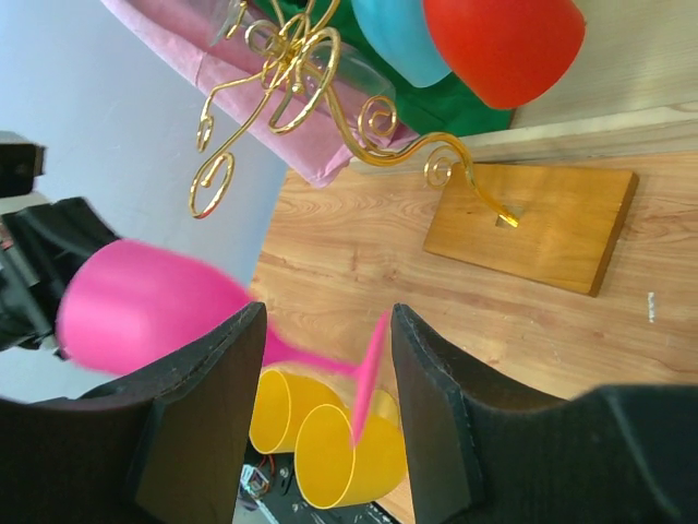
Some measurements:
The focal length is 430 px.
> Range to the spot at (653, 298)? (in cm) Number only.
35.8
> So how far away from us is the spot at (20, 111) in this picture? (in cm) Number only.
70.3
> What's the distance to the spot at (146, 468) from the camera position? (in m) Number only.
0.061
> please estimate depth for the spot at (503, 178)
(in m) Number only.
0.482
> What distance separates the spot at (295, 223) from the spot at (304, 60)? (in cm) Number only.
57.8
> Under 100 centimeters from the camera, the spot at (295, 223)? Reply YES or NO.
YES
